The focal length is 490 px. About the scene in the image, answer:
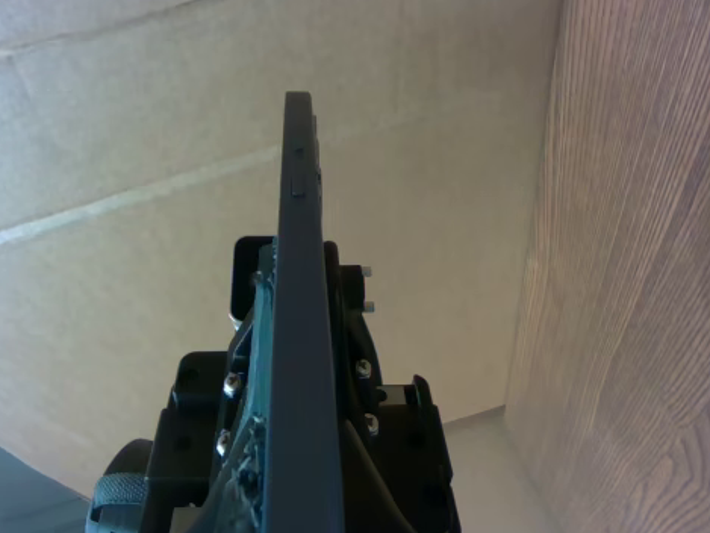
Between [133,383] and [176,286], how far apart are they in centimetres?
18.6

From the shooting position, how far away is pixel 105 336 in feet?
1.775

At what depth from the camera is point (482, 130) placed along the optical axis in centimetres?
47.8

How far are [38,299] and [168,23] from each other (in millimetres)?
315

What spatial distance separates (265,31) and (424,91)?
14.8 cm

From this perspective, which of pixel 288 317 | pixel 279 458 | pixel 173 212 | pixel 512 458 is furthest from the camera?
pixel 512 458

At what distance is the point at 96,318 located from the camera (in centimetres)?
51.7

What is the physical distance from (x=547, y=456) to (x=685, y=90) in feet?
2.158

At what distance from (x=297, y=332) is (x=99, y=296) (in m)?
0.485

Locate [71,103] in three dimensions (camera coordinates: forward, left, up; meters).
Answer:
(0.357, 0.217, 0.125)

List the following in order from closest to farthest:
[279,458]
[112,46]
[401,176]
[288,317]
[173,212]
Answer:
[279,458] → [288,317] → [112,46] → [173,212] → [401,176]

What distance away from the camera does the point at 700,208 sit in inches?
13.56

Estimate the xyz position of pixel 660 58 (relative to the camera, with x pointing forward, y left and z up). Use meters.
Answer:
(0.333, -0.199, 0.136)

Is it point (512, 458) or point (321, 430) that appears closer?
point (321, 430)

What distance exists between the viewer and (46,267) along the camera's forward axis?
1.490 feet

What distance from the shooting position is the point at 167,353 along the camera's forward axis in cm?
58.8

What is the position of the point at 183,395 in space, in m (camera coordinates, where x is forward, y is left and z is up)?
(0.173, 0.062, -0.047)

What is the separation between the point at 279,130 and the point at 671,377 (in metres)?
0.396

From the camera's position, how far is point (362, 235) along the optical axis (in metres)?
0.536

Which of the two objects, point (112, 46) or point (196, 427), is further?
point (112, 46)

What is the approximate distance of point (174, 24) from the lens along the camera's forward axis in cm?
34.0

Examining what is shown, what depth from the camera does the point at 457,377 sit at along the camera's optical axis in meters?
0.819

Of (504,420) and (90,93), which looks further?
(504,420)
